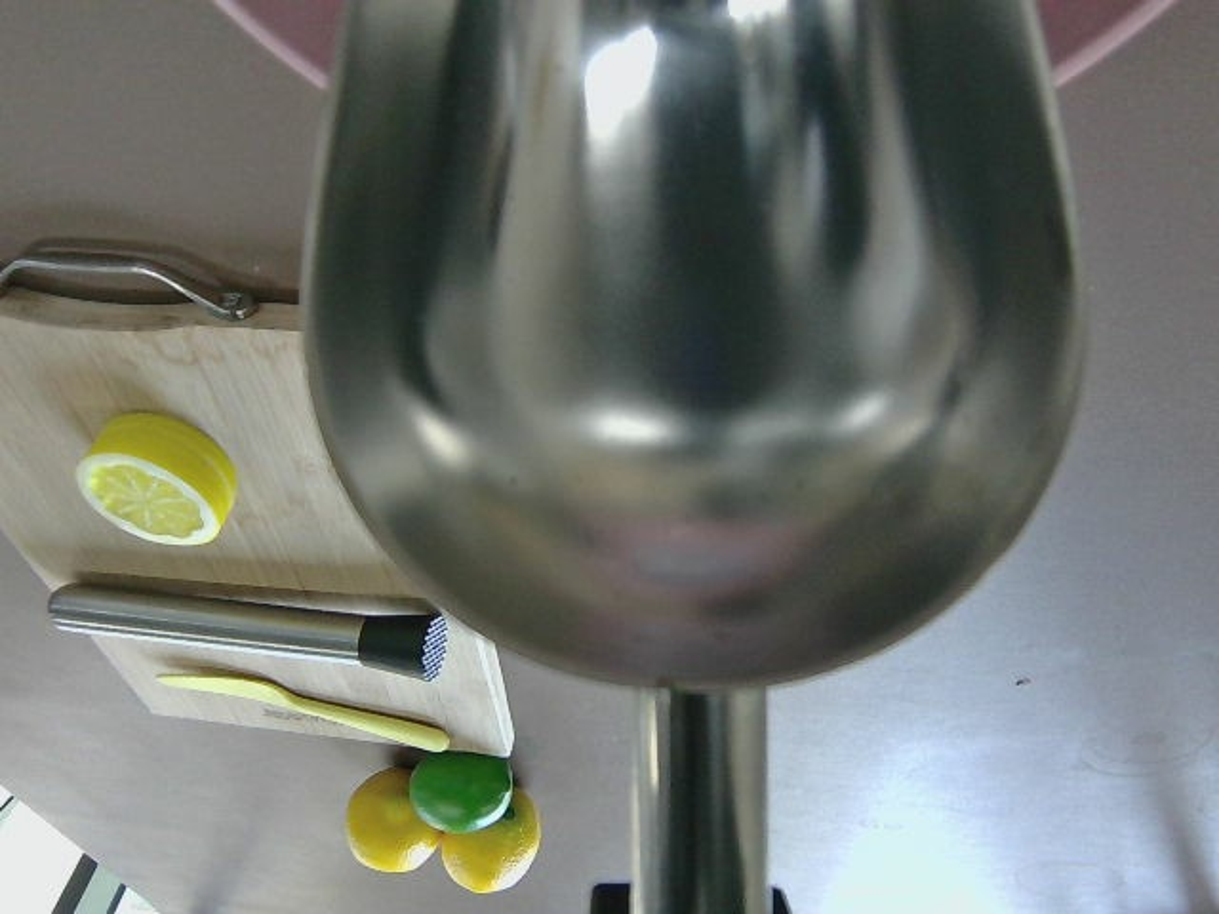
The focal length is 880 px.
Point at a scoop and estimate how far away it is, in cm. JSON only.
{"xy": [694, 324], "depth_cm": 9.1}
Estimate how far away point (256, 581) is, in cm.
43.5
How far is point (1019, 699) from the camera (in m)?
0.448
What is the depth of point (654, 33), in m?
0.100
